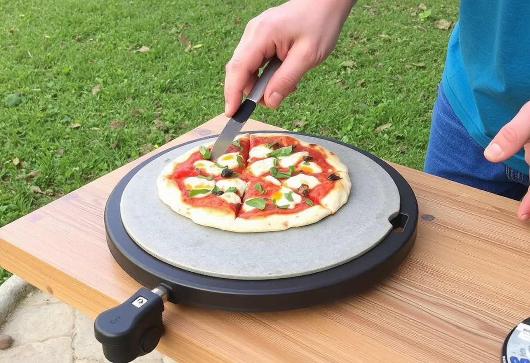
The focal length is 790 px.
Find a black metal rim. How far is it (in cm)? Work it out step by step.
Position in the image: (265, 287)
Edges: (119, 264), (407, 254)
Apparent size = sqrt((407 - 119)**2 + (264 - 254)**2) = 288 px
Physical size ~ 30.8 cm
Depth = focal length * physical size / apparent size = 790 * 30.8 / 288 = 84.5 cm
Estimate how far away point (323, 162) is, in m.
1.040
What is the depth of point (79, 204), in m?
1.025
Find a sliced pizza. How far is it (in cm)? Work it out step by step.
Position in the image: (257, 184)
Edges: (158, 188), (349, 181)
Apparent size = sqrt((349 - 158)**2 + (188 - 181)**2) = 191 px
Physical size ~ 23.8 cm
Depth = focal length * physical size / apparent size = 790 * 23.8 / 191 = 98.4 cm
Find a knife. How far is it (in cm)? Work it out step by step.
Position in the image: (243, 110)
Edges: (212, 159), (277, 58)
Apparent size = sqrt((277 - 212)**2 + (159 - 58)**2) = 120 px
Physical size ~ 15.7 cm
Depth = focal length * physical size / apparent size = 790 * 15.7 / 120 = 103.4 cm
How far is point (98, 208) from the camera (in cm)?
101.7
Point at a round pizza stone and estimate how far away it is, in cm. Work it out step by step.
Position in the image: (269, 244)
Edges: (127, 232), (399, 210)
Apparent size = sqrt((399 - 127)**2 + (232 - 210)**2) = 273 px
Physical size ~ 30.8 cm
Depth = focal length * physical size / apparent size = 790 * 30.8 / 273 = 89.1 cm
